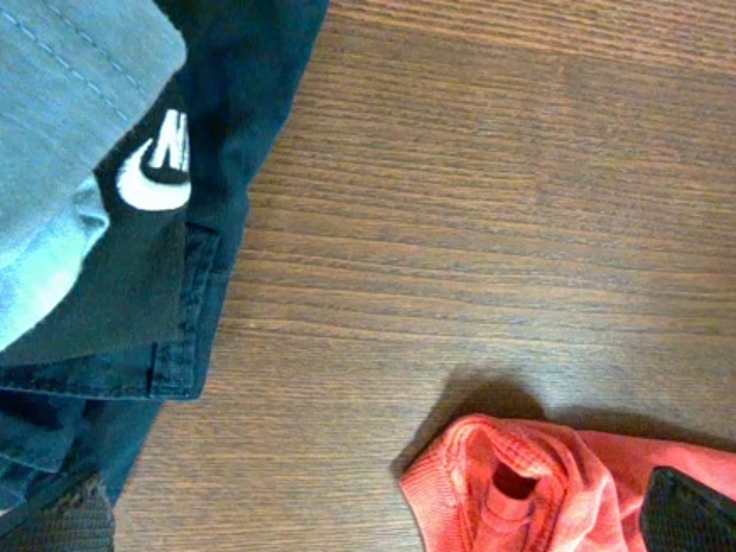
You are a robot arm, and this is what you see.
Q1. From the wrist camera's view, which side of the white logo faces away from the gripper: right or left?
A1. left

Q2. If you guide a person facing the camera toward the white logo by clock directions, with 12 straight ahead, is it closer to 3 o'clock or 9 o'clock?
A2. 3 o'clock

